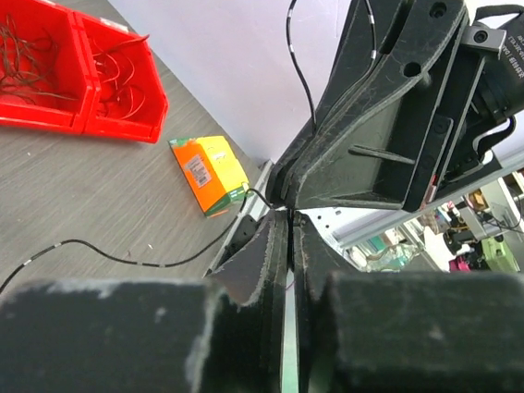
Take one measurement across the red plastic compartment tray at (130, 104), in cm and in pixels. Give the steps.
Real span ≈ 17.9 cm
Edges: (118, 30), (127, 139)
Span in pixels = √((127 - 118)² + (139 - 30)²) = 109 px
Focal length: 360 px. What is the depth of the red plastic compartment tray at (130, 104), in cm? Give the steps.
Distance from the camera = focal length · real span / span in pixels = 360 · 17.9 / 109 = 59.1 cm
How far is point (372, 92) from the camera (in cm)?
15.0
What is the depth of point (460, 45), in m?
0.18
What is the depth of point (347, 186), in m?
0.16
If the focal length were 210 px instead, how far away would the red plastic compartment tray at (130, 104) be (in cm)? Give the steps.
Distance from the camera = focal length · real span / span in pixels = 210 · 17.9 / 109 = 34.5 cm
